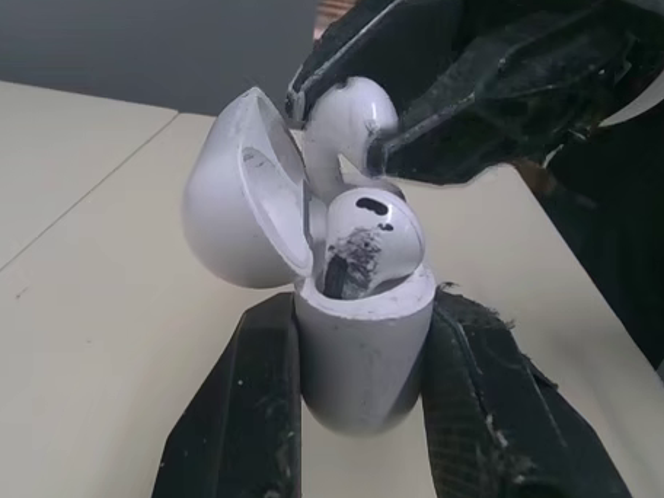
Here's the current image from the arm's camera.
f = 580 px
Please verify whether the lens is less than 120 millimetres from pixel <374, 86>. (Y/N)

Y

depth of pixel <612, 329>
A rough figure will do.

About 392 millimetres

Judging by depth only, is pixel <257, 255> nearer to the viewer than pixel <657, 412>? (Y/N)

Y

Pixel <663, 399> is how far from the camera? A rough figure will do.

About 321 millimetres

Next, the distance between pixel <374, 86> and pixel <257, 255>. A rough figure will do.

About 38 millimetres

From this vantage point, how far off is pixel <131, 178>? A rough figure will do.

About 475 millimetres

